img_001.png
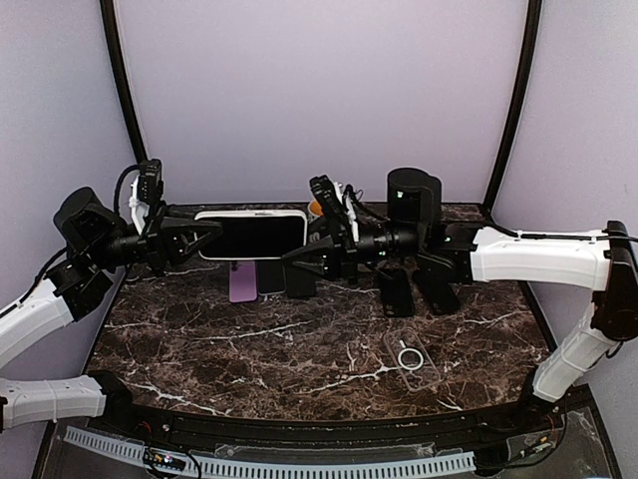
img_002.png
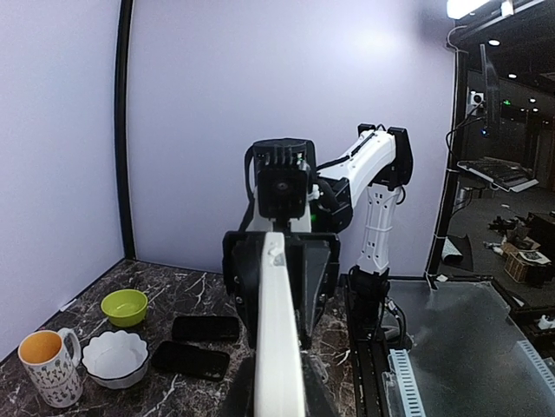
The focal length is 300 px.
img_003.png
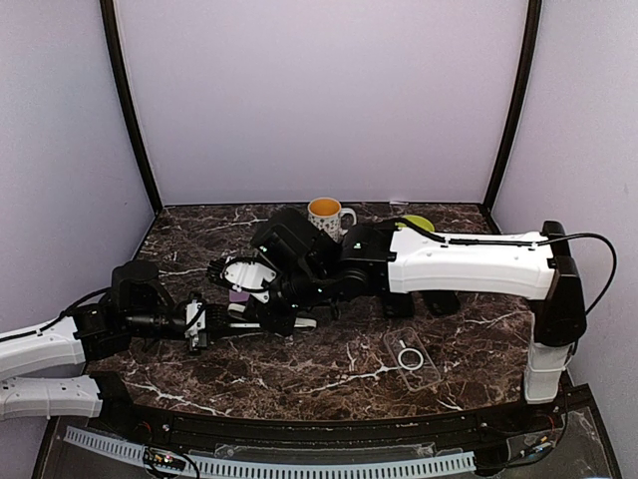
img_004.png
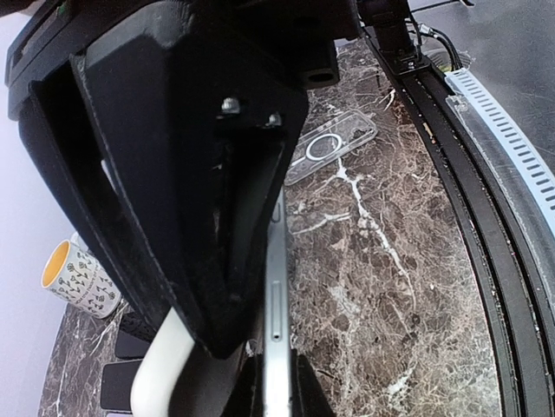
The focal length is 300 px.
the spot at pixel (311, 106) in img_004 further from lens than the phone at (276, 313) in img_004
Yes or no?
yes
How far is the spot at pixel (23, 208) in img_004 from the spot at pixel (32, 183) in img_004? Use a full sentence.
The spot at pixel (23, 208) in img_004 and the spot at pixel (32, 183) in img_004 sit about 6.7 cm from each other.
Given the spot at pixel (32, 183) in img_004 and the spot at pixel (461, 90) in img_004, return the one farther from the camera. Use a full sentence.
For the spot at pixel (32, 183) in img_004 versus the spot at pixel (461, 90) in img_004, the deeper object is the spot at pixel (32, 183) in img_004.
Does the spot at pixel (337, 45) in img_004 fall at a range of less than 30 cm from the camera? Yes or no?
no
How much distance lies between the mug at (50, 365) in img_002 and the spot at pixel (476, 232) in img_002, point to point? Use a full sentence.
The straight-line distance between the mug at (50, 365) in img_002 and the spot at pixel (476, 232) in img_002 is 445.1 cm.
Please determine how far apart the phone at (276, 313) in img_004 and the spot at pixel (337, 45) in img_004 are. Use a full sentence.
In the real scene, the phone at (276, 313) in img_004 and the spot at pixel (337, 45) in img_004 are separated by 69.2 cm, point to point.
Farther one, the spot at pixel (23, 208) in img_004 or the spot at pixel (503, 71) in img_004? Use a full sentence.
Checking the spot at pixel (23, 208) in img_004 against the spot at pixel (503, 71) in img_004, the farther from the camera turns out to be the spot at pixel (23, 208) in img_004.
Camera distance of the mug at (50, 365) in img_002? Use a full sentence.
The mug at (50, 365) in img_002 is at a depth of 32.7 cm.
